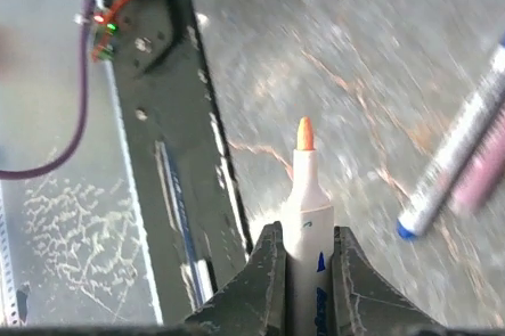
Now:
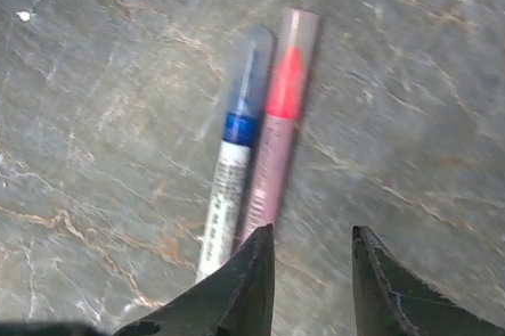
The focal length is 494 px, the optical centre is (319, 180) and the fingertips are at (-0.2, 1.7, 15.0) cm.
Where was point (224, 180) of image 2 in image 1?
[485, 82]
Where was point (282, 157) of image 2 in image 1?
out of view
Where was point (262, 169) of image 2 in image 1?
out of view
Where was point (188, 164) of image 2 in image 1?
[464, 66]
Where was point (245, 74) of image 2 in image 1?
out of view
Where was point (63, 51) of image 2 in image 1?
out of view
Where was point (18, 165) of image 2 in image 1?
[346, 37]
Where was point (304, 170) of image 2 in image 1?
out of view
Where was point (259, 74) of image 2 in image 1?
out of view
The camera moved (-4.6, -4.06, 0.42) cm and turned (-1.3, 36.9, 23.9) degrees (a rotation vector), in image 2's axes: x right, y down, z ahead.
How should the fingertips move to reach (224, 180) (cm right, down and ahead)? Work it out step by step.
Match in image 1: (485, 82)
Lens distortion: small
With the camera's turn undone = (485, 82) rotated by (1.3, -36.9, -23.9) degrees = (105, 76)
Shift in x = 105 − 224 = -119 px
Pixels from centre = 105 − 319 = -214 px
Depth = (focal length × move right − pixels from centre × move ahead) / shift = (494 × (-4.6) − (-214) × 0.42) / (-119) = (-2272.4 − (-89.88)) / (-119) = -2182.52 / (-119) = 18.3 cm
Right of the camera = (x − centre x) × depth / focal length = (224 − 319) × 18.3 / 494 = -3.5 cm
Down from the camera = (y − centre y) × depth / focal length = (180 − 180) × 18.3 / 494 = 0.0 cm
From the fingertips = (right, down, depth) − fingertips = (-3.5, 0.0, 18.3) − (-0.2, 1.7, 15.0) = (-3.3, -1.7, 3.3) cm
Between the fingers? no
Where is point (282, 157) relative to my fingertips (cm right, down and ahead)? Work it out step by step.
Match in image 1: out of view, so can't triangulate
Estimated depth ≈ 18.6 cm
Right of the camera = (x − centre x) × depth / focal length = (282 − 319) × 18.6 / 494 = -1.4 cm
Down from the camera = (y − centre y) × depth / focal length = (157 − 180) × 18.6 / 494 = -0.9 cm
From the fingertips = (right, down, depth) − fingertips = (-1.4, -0.9, 18.6) − (-0.2, 1.7, 15.0) = (-1.2, -2.6, 3.6) cm
Between the fingers? no
